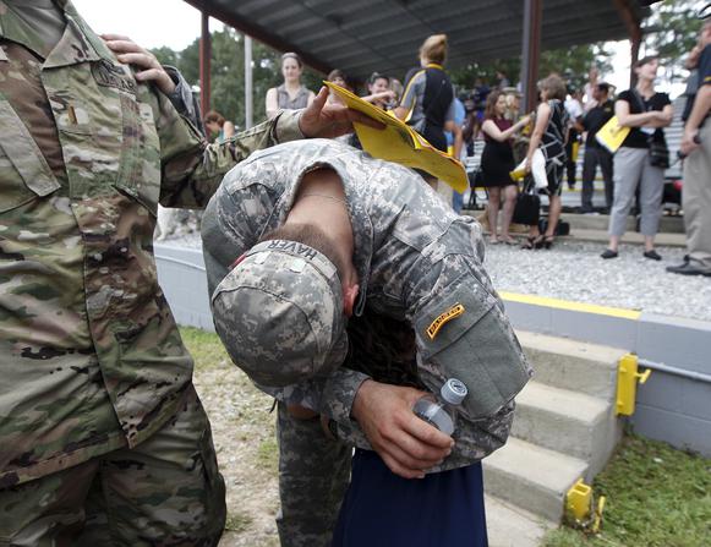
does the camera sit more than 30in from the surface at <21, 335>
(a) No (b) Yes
b
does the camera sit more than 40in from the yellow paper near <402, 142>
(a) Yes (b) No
a
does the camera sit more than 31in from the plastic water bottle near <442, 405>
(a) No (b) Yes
b
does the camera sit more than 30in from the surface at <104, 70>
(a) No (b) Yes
b
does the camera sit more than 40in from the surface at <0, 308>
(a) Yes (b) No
a
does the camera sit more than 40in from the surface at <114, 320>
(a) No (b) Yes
b
